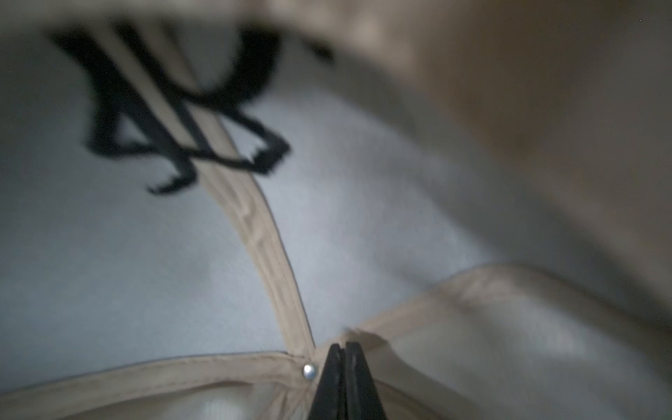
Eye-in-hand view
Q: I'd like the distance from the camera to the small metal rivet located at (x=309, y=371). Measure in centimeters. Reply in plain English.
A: From where the picture was taken, the small metal rivet located at (x=309, y=371) is about 10.0 cm away.
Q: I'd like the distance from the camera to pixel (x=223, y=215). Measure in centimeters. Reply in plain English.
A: From where the picture was taken, pixel (x=223, y=215) is about 8.3 cm away.
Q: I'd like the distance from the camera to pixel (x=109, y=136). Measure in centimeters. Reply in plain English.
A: From where the picture was taken, pixel (x=109, y=136) is about 6.4 cm away.
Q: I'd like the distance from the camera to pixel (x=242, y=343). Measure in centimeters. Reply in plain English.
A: From where the picture was taken, pixel (x=242, y=343) is about 10.1 cm away.
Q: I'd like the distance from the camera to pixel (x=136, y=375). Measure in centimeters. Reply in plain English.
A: From where the picture was taken, pixel (x=136, y=375) is about 9.4 cm away.
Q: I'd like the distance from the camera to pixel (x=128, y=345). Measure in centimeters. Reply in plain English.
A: From where the picture was taken, pixel (x=128, y=345) is about 9.1 cm away.
